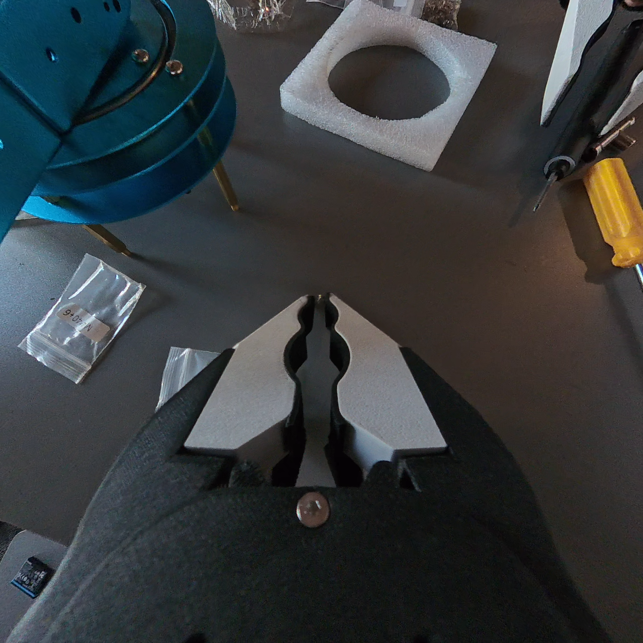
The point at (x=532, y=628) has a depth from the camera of 1.5 in.
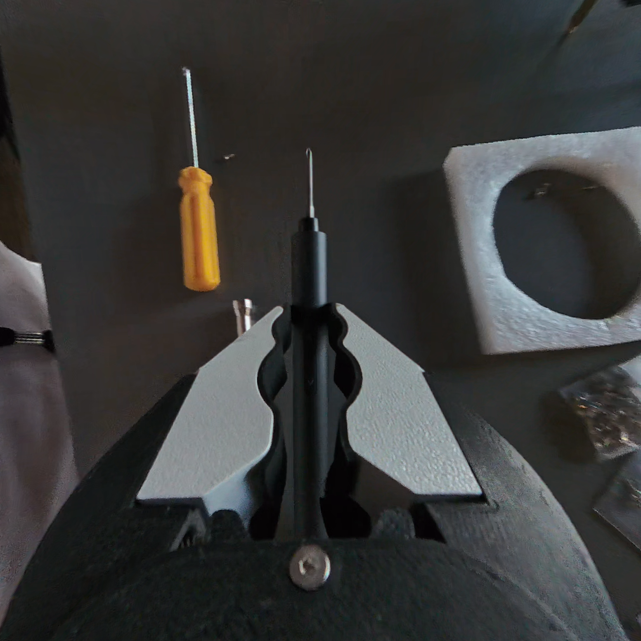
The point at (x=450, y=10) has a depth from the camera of 9.1 in.
